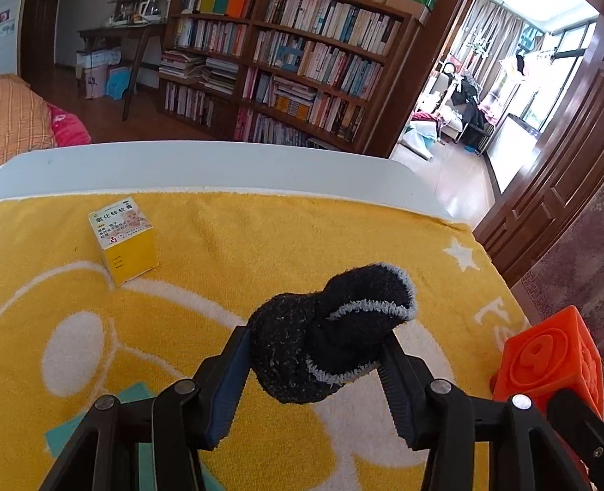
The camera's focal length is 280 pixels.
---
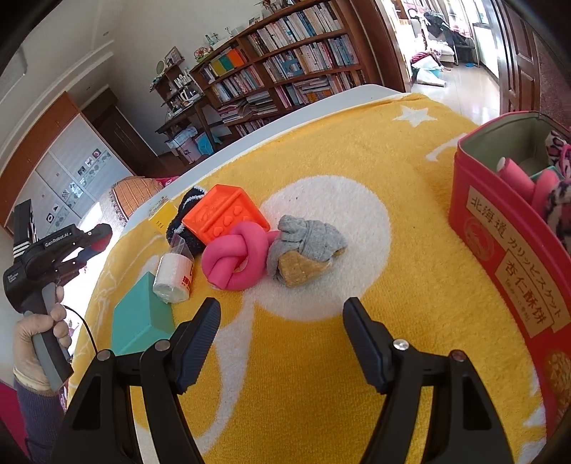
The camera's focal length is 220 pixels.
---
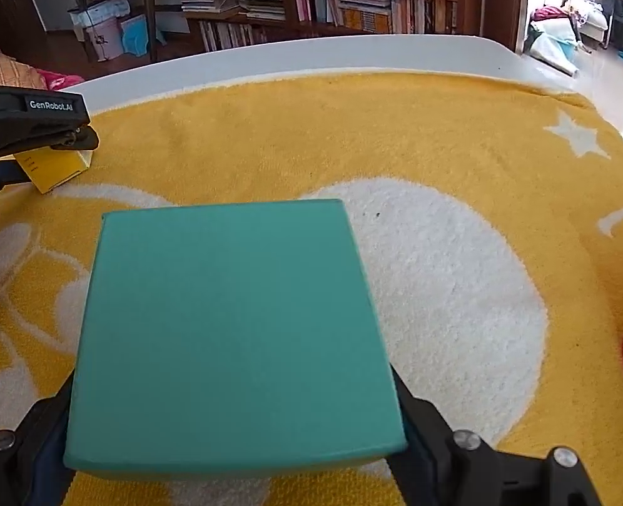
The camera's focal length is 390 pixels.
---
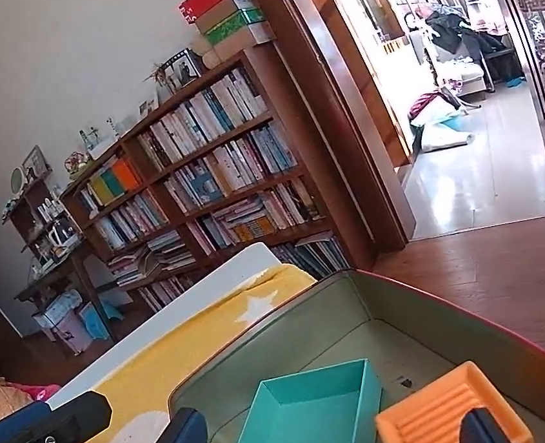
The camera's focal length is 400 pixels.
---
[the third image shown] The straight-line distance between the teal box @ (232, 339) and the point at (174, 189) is 159 mm.
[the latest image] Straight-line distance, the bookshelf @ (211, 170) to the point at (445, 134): 1962 mm.
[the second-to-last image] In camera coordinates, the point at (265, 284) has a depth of 101 mm.
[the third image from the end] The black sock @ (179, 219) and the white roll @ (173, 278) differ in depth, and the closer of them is the white roll.
